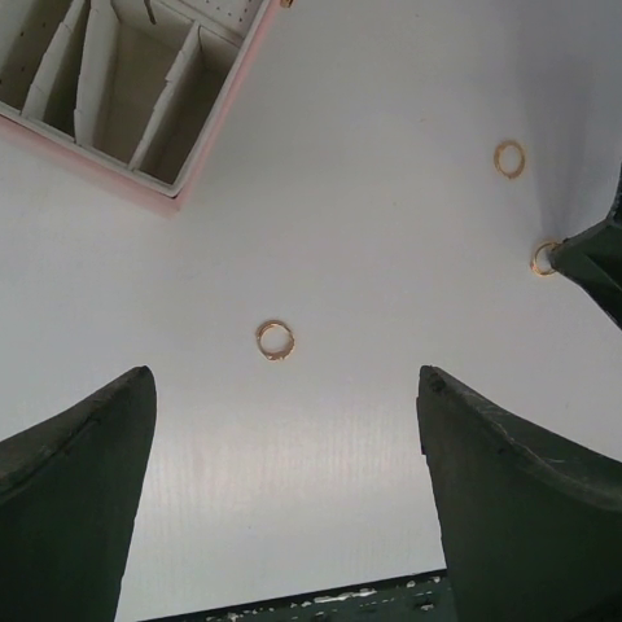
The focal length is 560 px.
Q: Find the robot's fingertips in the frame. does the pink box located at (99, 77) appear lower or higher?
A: higher
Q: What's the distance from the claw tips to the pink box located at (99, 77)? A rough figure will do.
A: 14 cm
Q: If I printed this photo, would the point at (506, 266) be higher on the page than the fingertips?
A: yes
